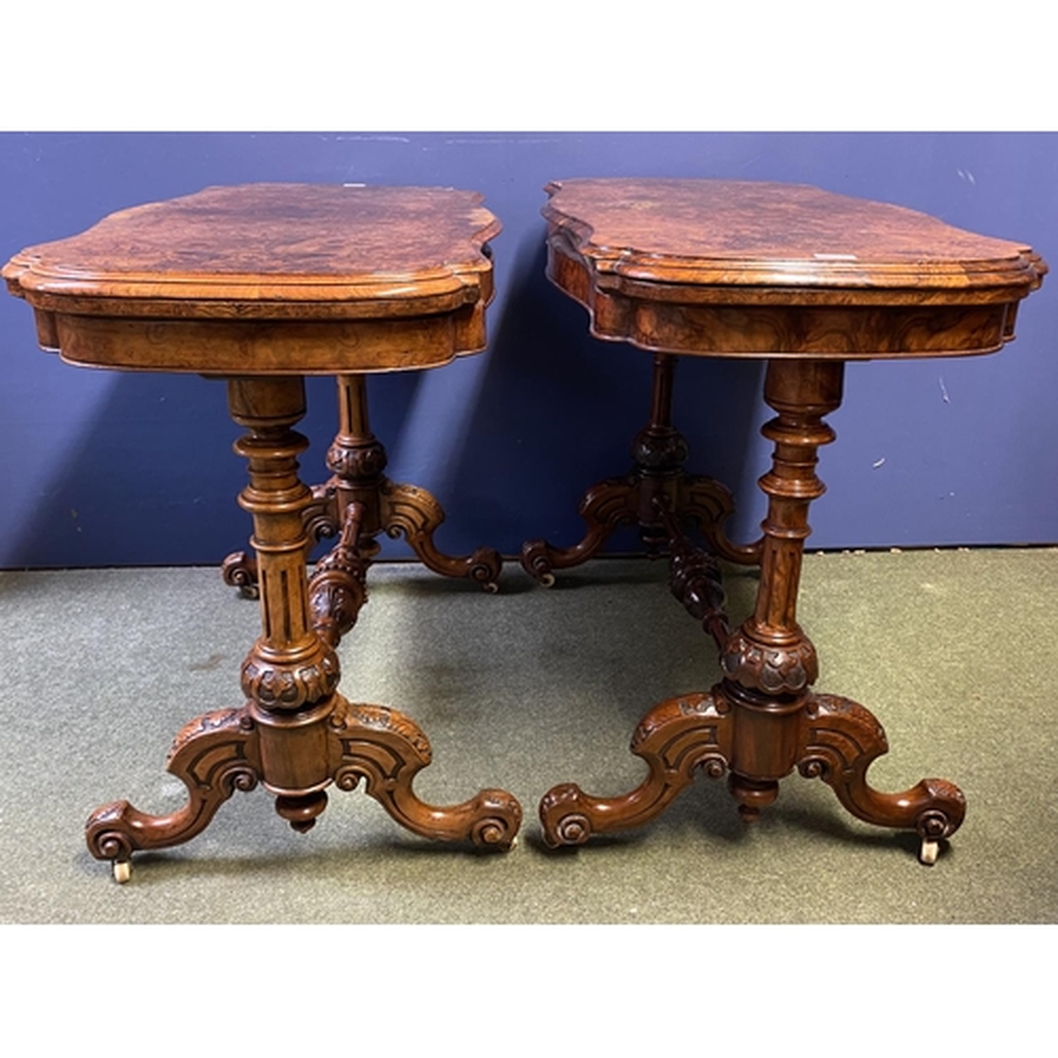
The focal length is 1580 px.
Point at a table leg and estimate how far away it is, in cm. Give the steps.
Location: (290, 686)
Edges: (261, 377), (303, 830)
Span in the image = sqrt((303 - 261)^2 + (830 - 377)^2) = 455 px
True span ≈ 50.9 cm
Depth = focal length * true span / span in the image = 1580 * 50.9 / 455 = 176.8 cm
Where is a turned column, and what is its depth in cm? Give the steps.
Location: (773, 618)
Edges: (752, 817), (807, 360)
Span in the image = sqrt((807 - 752)^2 + (817 - 360)^2) = 460 px
True span ≈ 51.0 cm
Depth = focal length * true span / span in the image = 1580 * 51.0 / 460 = 175.2 cm
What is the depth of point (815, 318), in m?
1.513
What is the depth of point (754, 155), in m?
2.401
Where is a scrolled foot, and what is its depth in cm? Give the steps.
Location: (396, 771)
Edges: (333, 722), (508, 847)
Span in the image = sqrt((508 - 333)^2 + (847 - 722)^2) = 215 px
True span ≈ 24.4 cm
Depth = focal length * true span / span in the image = 1580 * 24.4 / 215 = 179.3 cm
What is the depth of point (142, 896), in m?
1.772
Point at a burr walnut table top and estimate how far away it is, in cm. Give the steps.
Location: (777, 271)
Edges: (549, 246), (1023, 297)
Span in the image = sqrt((1023 - 549)^2 + (297 - 246)^2) = 477 px
True span ≈ 46.1 cm
Depth = focal length * true span / span in the image = 1580 * 46.1 / 477 = 152.7 cm
